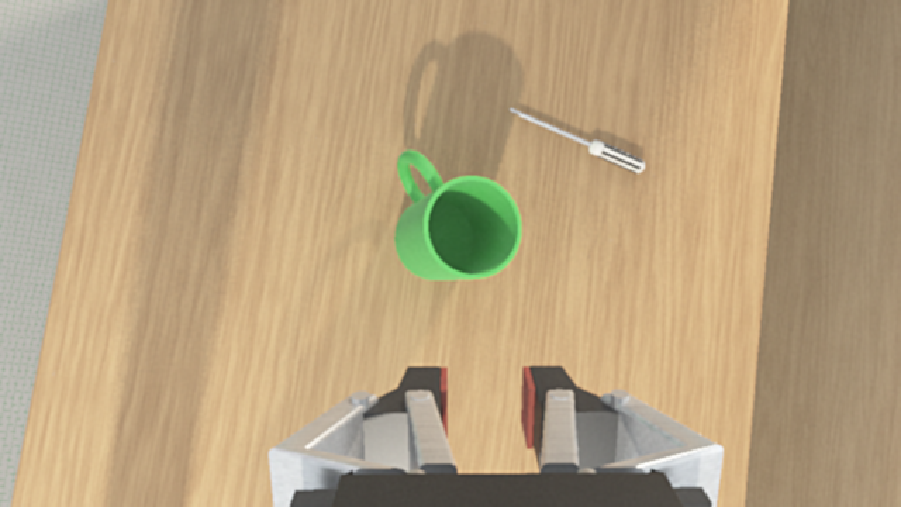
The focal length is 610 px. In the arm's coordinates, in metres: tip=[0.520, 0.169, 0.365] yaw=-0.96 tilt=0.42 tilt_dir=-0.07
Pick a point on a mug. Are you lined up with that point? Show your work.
Mug: at (456, 224)
Going straight down, the gripper lands at: (353, 325)
Offset right in the picture ≈ 0.087 m
Offset up in the picture ≈ 0.084 m
Picture right, in the arm's axes = (cos(yaw), sin(yaw)) = (cos(-0.96), sin(-0.96)) = (0.574, -0.819)
Picture up, in the arm's axes = (-sin(yaw), cos(yaw)) = (0.819, 0.574)
Move = offset right × picture right + offset up × picture up = 0.087 × (0.574, -0.819) + 0.084 × (0.819, 0.574) = (0.119, -0.023) m
Goal = tip + move = (0.520, 0.169) + (0.119, -0.023) = (0.639, 0.146) m
Length of the move = √(0.119² + (-0.023)²) = 0.121 m
Lined up (within 0.02 m)? 0.121 ≥ 0.02, so no
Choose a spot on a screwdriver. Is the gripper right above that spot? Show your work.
Screwdriver: at (596, 147)
Going straight down, the gripper lands at: (353, 325)
Offset right in the picture ≈ 0.217 m
Offset up in the picture ≈ 0.156 m
Picture right, in the arm's axes = (cos(yaw), sin(yaw)) = (cos(-0.96), sin(-0.96)) = (0.574, -0.819)
Picture up, in the arm's axes = (-sin(yaw), cos(yaw)) = (0.819, 0.574)
Move = offset right × picture right + offset up × picture up = 0.217 × (0.574, -0.819) + 0.156 × (0.819, 0.574) = (0.252, -0.088) m
Goal = tip + move = (0.520, 0.169) + (0.252, -0.088) = (0.772, 0.081) m
Length of the move = √(0.252² + (-0.088)²) = 0.267 m
Lined up (within 0.02 m)? 0.267 ≥ 0.02, so no
